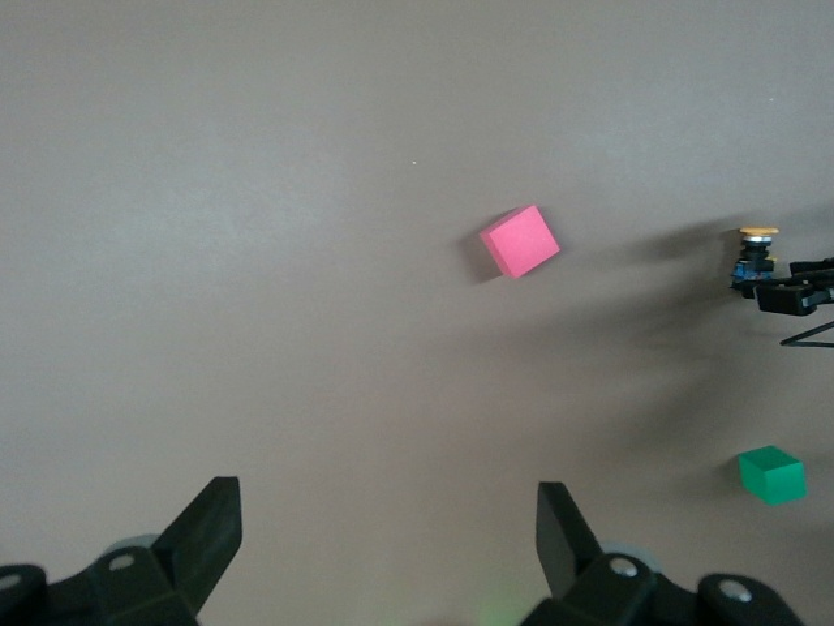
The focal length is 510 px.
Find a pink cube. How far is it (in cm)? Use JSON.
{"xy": [519, 240], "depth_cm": 55.3}
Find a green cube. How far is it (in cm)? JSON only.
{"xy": [772, 472], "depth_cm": 62.7}
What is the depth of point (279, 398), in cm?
63.0
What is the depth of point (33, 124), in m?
0.560
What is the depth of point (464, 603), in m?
0.694
